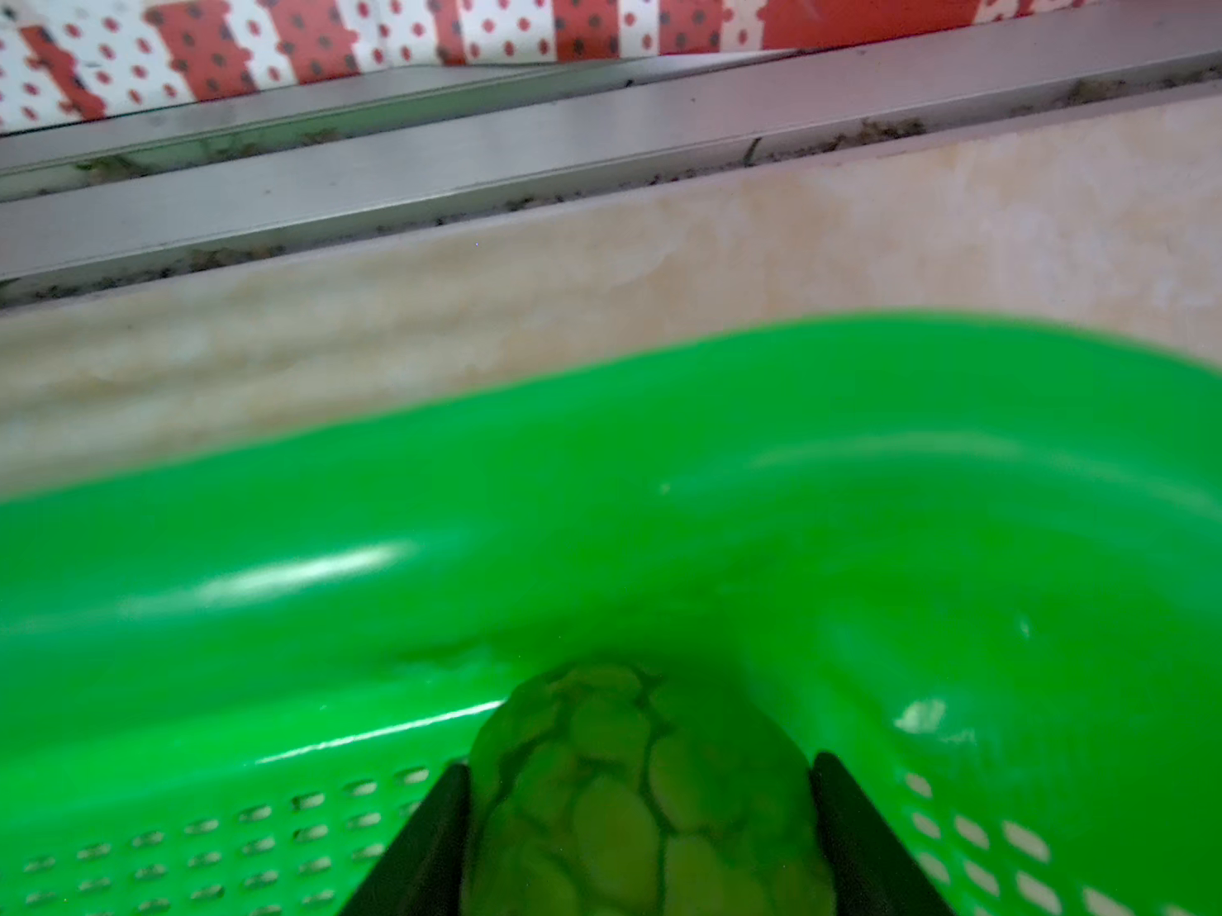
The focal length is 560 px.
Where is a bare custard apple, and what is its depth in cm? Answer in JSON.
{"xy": [647, 875], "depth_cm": 6.6}
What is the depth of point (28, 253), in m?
0.154
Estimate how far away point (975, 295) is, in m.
0.138
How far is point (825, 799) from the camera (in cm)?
7.7
